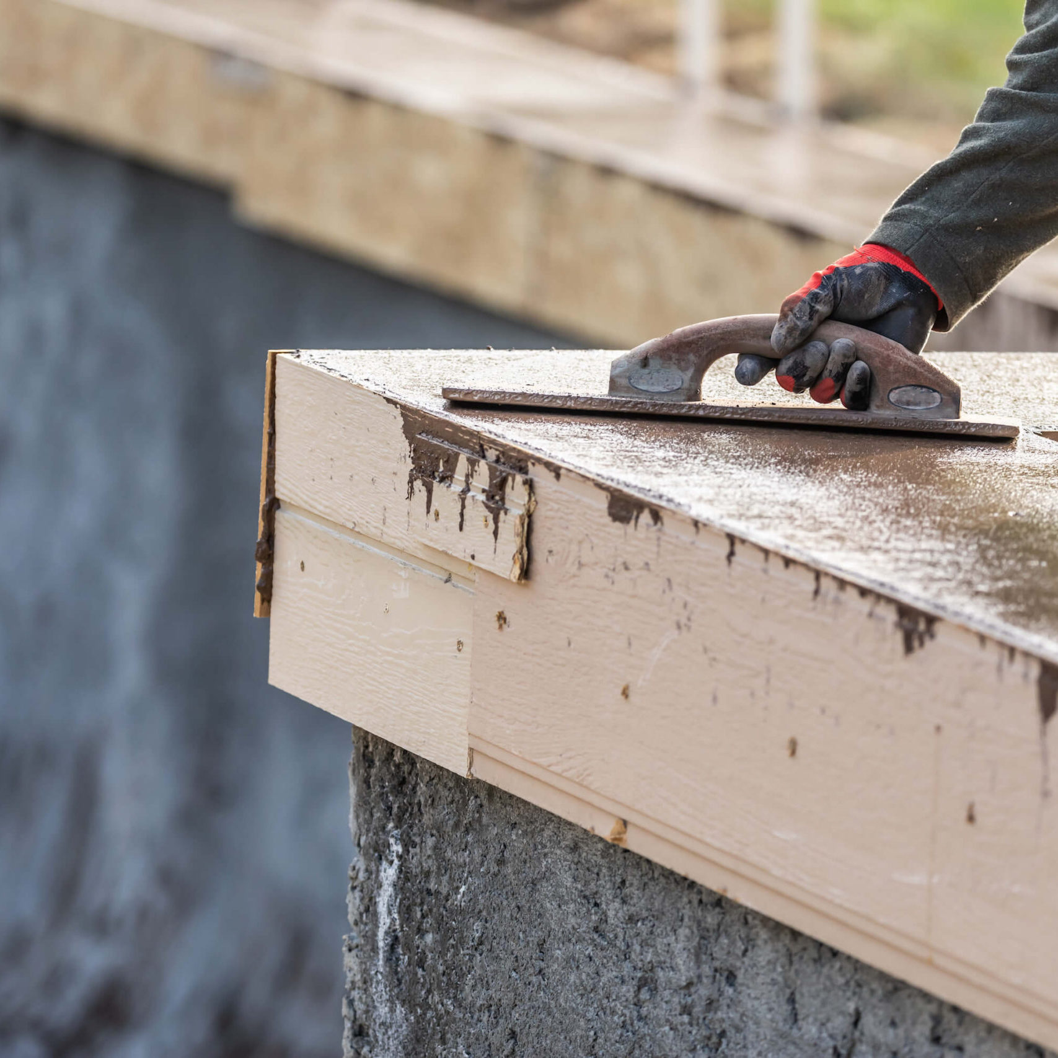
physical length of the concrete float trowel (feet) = 1.3
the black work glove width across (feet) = 0.3
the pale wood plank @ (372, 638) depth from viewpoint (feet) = 5.4
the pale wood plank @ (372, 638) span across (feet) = 0.4
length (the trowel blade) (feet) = 1.3
